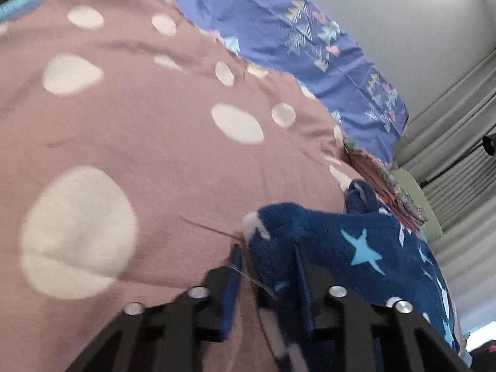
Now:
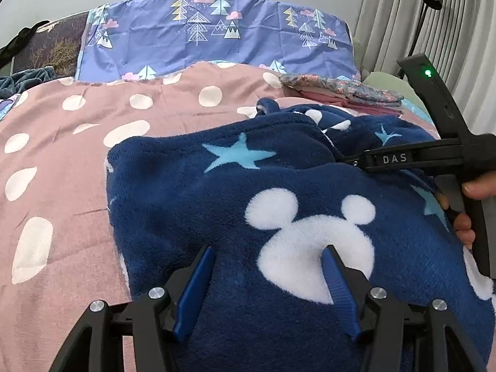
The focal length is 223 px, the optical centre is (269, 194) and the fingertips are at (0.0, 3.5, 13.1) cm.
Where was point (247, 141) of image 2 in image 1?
[367, 238]
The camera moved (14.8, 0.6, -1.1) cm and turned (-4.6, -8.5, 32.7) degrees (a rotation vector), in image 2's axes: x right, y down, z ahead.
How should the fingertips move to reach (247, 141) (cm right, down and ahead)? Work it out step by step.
In image 1: (367, 238)
Lens distortion: too large to triangulate
Estimated depth ~ 17.9 cm
Right of the camera = (x - centre x) * depth / focal length = (247 - 269) * 17.9 / 223 = -1.8 cm
Down from the camera = (y - centre y) * depth / focal length = (141 - 194) * 17.9 / 223 = -4.3 cm
From the fingertips = (right, down, depth) - fingertips = (-1.8, -4.3, 17.9) - (0.0, 3.5, 13.1) = (-1.8, -7.8, 4.8) cm
Between the fingers? no
